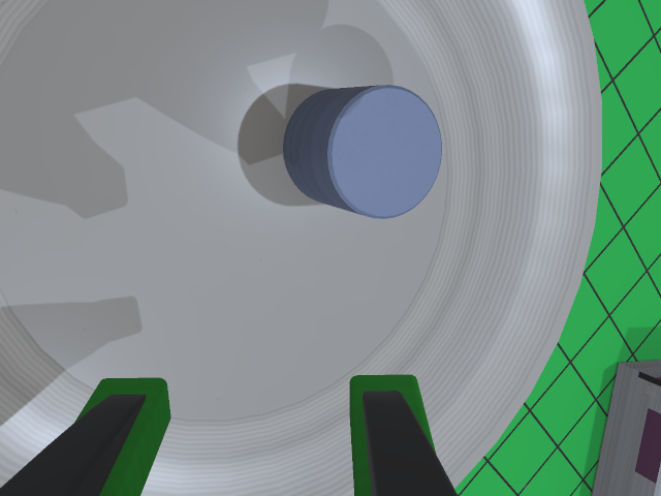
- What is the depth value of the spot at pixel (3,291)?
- 4.6 inches.
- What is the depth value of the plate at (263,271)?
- 5.5 inches.
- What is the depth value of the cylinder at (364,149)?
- 4.6 inches.
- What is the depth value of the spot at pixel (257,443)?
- 5.7 inches.
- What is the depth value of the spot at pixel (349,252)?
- 5.8 inches.
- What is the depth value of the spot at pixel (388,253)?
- 6.0 inches.
